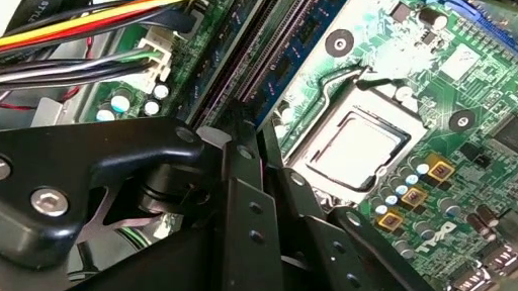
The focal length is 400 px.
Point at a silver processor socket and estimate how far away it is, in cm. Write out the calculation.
Position in the image: (361, 137)
Opposite edges: (323, 191), (391, 99)
Apparent size = sqrt((391 - 323)^2 + (191 - 99)^2) = 114 px
Actual size ≈ 5.4 cm
Distance from the camera = focal length * actual size / apparent size = 400 * 5.4 / 114 = 18.9 cm
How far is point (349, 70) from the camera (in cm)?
17.3
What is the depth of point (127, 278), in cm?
7.2
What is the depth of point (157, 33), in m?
0.149
